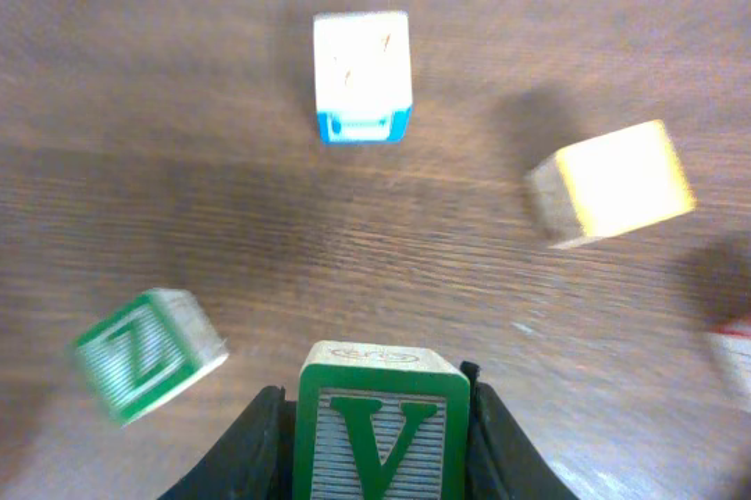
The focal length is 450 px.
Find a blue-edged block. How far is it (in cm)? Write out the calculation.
Location: (362, 72)
Endpoints: (315, 80), (411, 75)
Apparent size = sqrt((411 - 315)^2 + (80 - 75)^2) = 96 px
Actual size ≈ 3.1 cm
Depth = focal length * actual size / apparent size = 450 * 3.1 / 96 = 14.5 cm
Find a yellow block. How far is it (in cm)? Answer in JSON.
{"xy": [609, 182], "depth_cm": 14.0}
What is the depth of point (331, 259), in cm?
16.9
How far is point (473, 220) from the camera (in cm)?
17.0
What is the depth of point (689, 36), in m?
0.180
